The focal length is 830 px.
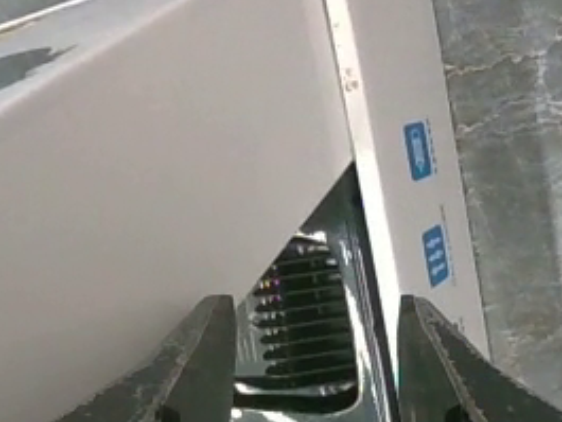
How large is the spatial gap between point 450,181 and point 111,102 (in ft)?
0.440

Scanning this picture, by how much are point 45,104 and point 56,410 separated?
46 millimetres

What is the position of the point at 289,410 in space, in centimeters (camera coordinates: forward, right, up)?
(24.6, 0.3, -5.9)

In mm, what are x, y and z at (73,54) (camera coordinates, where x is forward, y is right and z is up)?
(143, -35, 27)

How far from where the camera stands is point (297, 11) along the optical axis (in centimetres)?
19.6

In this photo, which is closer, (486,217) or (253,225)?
(253,225)

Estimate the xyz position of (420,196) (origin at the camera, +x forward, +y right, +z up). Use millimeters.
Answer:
(229, 39, 4)

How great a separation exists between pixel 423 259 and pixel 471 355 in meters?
0.114

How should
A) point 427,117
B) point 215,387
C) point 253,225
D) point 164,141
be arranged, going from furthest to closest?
point 427,117 → point 253,225 → point 164,141 → point 215,387

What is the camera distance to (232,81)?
0.170m

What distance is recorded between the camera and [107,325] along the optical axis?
135 millimetres

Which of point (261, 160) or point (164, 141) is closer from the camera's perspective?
point (164, 141)

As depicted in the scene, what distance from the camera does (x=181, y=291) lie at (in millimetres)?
151

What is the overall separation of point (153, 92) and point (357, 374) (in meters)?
0.112

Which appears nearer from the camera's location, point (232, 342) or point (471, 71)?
point (232, 342)

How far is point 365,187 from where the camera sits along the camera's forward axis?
21.1cm

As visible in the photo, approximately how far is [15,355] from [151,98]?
0.052 metres

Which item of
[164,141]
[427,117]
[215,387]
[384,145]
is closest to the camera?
[215,387]

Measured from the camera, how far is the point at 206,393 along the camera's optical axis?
4.53 inches

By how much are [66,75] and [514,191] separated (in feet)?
0.515

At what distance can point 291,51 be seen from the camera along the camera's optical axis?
190 mm

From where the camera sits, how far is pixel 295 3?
7.68 inches

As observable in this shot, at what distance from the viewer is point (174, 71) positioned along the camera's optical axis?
156 millimetres
